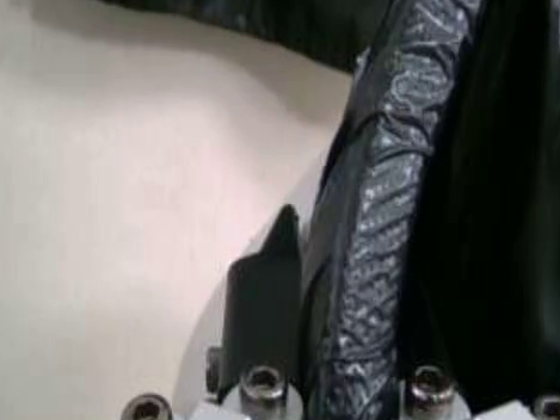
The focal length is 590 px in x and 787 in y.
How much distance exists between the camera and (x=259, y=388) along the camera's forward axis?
0.102 m

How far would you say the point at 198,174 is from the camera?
502 mm

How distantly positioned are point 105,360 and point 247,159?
195mm

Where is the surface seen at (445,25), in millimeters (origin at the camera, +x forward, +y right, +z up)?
(113, 31, 26)

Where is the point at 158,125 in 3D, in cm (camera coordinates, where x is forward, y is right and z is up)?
(48.1, -10.1, 5.2)

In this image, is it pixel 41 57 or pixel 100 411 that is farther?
pixel 100 411

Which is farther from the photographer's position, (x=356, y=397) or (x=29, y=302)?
(x=29, y=302)

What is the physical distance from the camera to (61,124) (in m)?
0.463

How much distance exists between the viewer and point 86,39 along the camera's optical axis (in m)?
0.448

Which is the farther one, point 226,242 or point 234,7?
point 226,242

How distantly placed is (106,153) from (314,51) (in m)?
0.180

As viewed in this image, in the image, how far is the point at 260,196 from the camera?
0.521 meters

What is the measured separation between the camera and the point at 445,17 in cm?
11.3

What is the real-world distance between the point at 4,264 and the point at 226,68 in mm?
225

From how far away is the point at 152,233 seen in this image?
50.8 cm

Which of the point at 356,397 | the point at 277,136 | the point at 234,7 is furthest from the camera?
the point at 277,136

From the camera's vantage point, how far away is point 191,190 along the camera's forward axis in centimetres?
50.4

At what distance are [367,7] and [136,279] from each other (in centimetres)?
26.2

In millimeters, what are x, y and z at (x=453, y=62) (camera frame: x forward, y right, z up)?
(113, 33, 21)

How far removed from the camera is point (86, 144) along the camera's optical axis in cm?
47.2

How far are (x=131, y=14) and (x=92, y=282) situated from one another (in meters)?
0.179

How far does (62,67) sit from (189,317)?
7.93 inches

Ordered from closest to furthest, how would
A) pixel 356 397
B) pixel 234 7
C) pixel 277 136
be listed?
pixel 356 397, pixel 234 7, pixel 277 136
